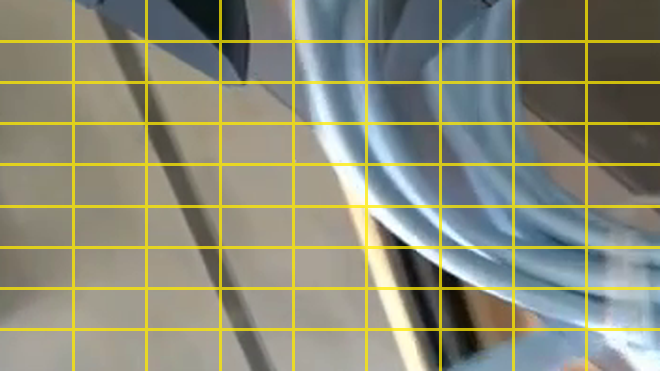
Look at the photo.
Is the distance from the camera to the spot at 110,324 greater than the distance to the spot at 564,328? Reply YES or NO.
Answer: YES.
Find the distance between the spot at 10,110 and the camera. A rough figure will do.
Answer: Around 6 ft.
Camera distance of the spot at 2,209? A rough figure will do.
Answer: Around 7 ft.
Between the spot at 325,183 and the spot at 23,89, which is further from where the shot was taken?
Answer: The spot at 23,89.
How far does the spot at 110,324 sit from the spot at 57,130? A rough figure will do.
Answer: Around 2 ft.
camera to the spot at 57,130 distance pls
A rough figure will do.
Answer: Around 6 ft.
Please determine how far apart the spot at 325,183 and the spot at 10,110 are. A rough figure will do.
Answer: Around 4 ft.
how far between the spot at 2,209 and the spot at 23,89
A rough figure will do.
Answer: Around 2 ft.
